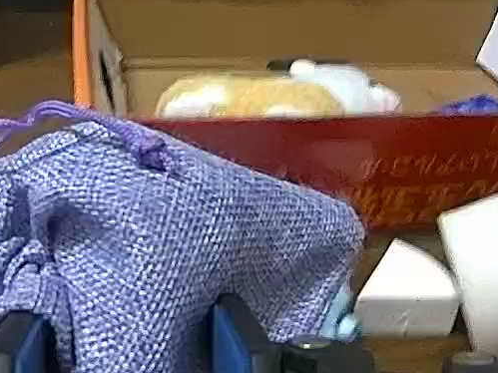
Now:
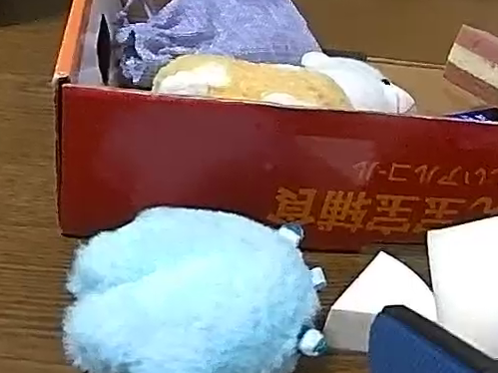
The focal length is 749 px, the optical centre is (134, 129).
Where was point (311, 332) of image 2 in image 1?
[347, 319]
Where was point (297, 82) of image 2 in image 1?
[294, 93]
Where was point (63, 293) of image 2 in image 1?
hidden
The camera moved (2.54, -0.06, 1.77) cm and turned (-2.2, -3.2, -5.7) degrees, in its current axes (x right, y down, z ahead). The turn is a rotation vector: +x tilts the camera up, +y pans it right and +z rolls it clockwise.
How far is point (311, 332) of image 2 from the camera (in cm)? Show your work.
In image 1: (347, 319)
Lens distortion: too large to triangulate
Estimated depth ≈ 24.0 cm
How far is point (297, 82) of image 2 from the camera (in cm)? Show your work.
In image 1: (294, 93)
Lens distortion: small
Without the rotation = (294, 93) rotated by (2.2, 3.2, 5.7) degrees = (343, 82)
Disparity in x = 343 − 297 = 46 px
Pixels from centre = 343 − 134 = 209 px
Depth = (focal length × move right − pixels from centre × move ahead) ÷ disparity = (749 × 2.54 − 209 × 1.77) ÷ 46 = (1902.46 − 369.93) ÷ 46 = 1532.53 ÷ 46 = 33.3 cm
